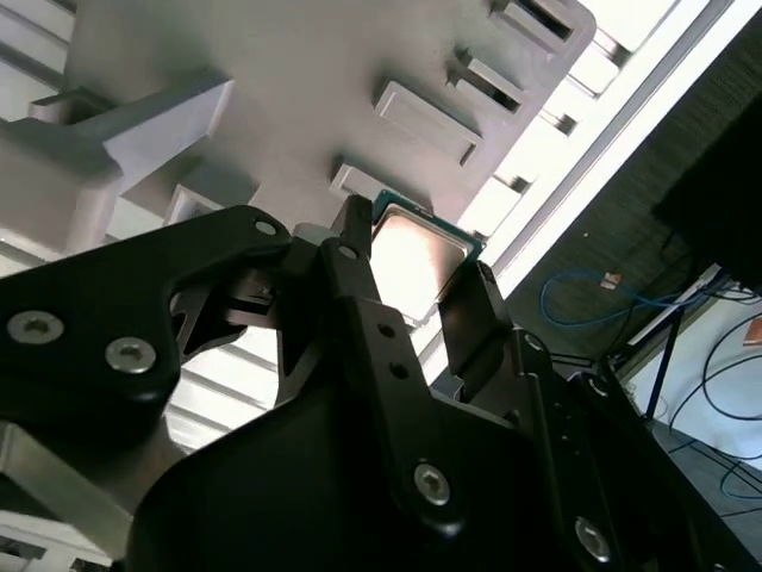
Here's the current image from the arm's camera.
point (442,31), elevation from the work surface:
0.0 centimetres.
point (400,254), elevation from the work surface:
12.5 centimetres.
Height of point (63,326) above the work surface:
20.2 centimetres.
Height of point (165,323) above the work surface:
19.5 centimetres.
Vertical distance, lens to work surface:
25.4 centimetres.
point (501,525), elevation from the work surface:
21.7 centimetres.
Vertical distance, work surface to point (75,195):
13.8 centimetres.
